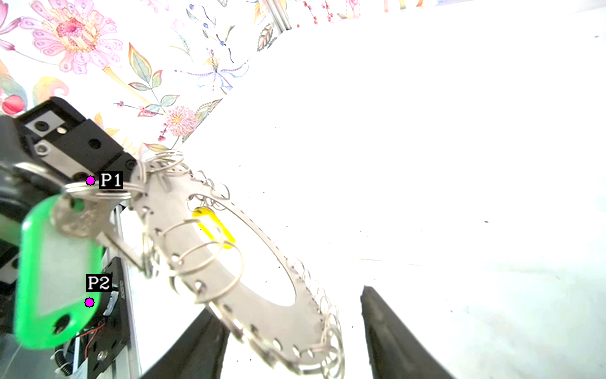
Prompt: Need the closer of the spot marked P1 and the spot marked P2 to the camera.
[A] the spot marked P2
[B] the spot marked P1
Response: A

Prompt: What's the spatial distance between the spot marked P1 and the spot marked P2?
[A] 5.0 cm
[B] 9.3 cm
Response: B

